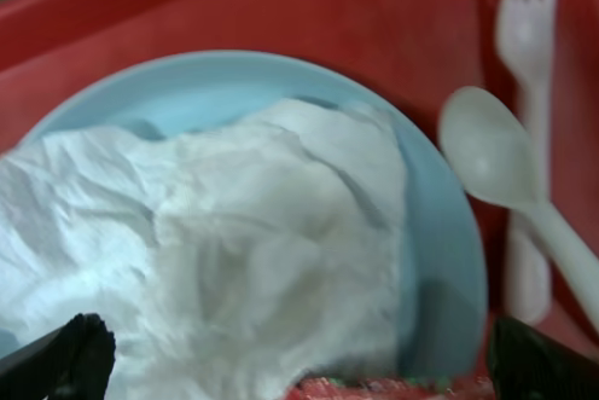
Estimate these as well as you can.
gripper-frame vertical shift to the white spoon at (x=498, y=152):
up: 2 centimeters
nearer jaws the pale blue plate at (x=443, y=255) vs the crumpled white napkin at (x=215, y=243):
the crumpled white napkin
the white spoon at (x=498, y=152) approach depth from the gripper tips:
7 centimeters
L/R of the white spoon at (x=498, y=152) w.r.t. gripper:
right
